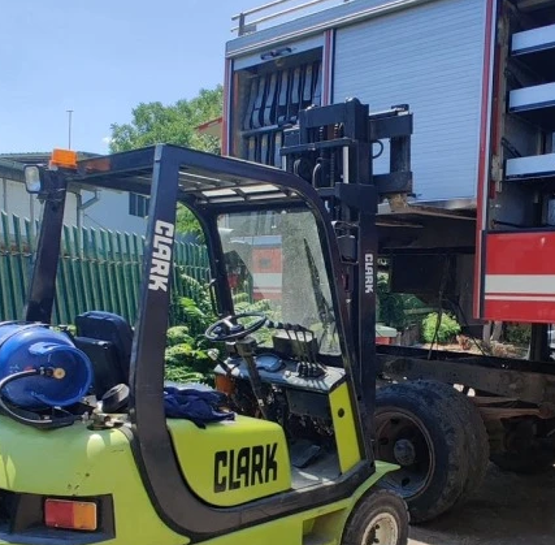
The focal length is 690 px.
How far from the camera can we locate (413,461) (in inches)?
203

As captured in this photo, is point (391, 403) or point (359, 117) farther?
point (391, 403)

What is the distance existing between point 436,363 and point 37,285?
318 cm

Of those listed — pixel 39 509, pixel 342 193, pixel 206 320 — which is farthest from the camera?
pixel 206 320

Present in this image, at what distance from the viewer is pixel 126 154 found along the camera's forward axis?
10.7ft

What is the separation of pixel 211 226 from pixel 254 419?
1.54 metres

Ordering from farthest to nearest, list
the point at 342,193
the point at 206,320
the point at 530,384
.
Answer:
the point at 206,320, the point at 530,384, the point at 342,193

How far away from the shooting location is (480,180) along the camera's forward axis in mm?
4886

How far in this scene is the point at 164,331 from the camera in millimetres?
2884

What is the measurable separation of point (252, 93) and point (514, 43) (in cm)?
282

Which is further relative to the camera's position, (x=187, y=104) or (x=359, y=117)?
(x=187, y=104)

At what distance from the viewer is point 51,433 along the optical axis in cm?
280

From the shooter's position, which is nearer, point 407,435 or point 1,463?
point 1,463

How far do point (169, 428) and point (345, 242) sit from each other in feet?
4.83

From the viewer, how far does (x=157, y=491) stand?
281 centimetres

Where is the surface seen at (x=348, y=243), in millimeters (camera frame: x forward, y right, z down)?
(3826, 400, -154)

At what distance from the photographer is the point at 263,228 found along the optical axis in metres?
4.19

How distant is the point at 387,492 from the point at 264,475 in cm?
95

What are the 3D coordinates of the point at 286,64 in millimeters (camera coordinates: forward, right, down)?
(6636, 108, -1904)

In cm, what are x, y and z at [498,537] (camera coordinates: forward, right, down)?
(476, 162, 195)

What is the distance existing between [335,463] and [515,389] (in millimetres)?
1901

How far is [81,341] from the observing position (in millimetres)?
3331

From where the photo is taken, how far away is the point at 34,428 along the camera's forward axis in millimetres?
2843
